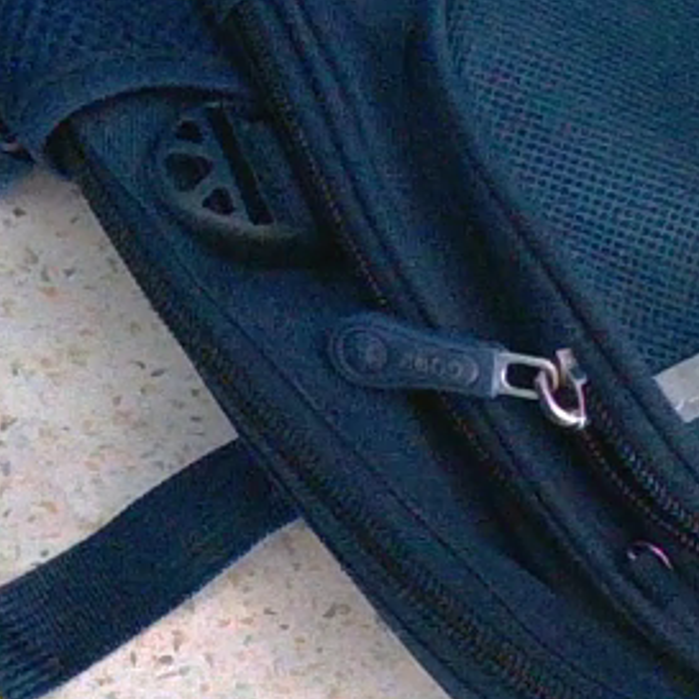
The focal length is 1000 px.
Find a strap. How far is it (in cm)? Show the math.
Position in the image: (55, 608)
Endpoints: (5, 584), (60, 685)
Size in the image = √((60 − 5)² + (685 − 584)²) = 115 px
Physical size ≈ 2.4 cm
Distance from the camera = focal length × physical size / size in the image = 1000 × 2.4 / 115 = 20.9 cm
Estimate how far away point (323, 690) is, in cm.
22.3
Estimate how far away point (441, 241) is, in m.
0.177
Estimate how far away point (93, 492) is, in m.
0.223
